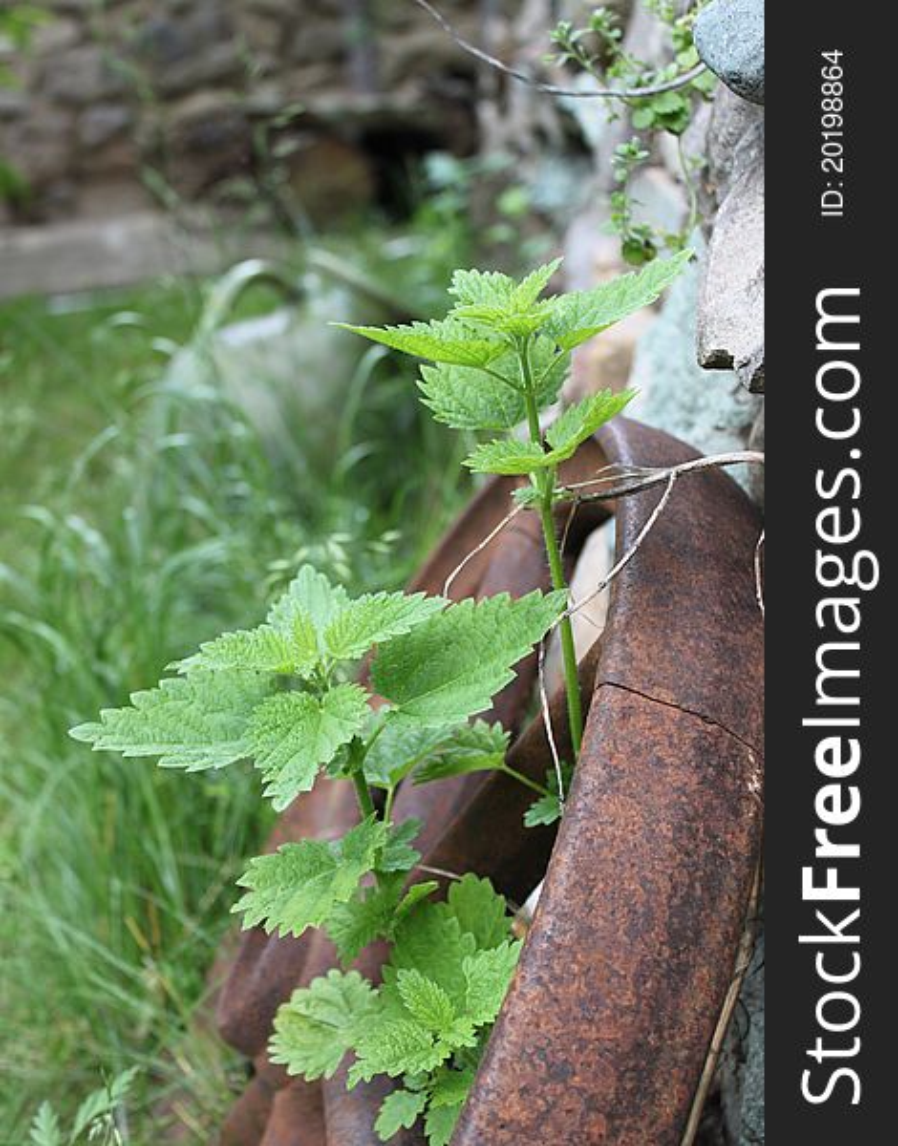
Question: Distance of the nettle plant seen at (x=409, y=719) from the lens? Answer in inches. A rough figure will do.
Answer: Around 25 inches.

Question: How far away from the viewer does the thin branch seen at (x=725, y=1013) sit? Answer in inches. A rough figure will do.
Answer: Its depth is about 24 inches.

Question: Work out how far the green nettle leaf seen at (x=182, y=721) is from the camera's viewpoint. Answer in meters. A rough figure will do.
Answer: Somewhere near 0.63 meters.

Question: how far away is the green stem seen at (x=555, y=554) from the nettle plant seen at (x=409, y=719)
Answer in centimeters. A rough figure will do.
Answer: approx 7 centimeters

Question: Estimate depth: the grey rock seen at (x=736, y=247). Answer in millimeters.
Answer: The grey rock seen at (x=736, y=247) sits about 671 millimeters away.

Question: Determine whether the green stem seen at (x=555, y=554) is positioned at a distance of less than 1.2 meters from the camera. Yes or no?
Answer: Yes

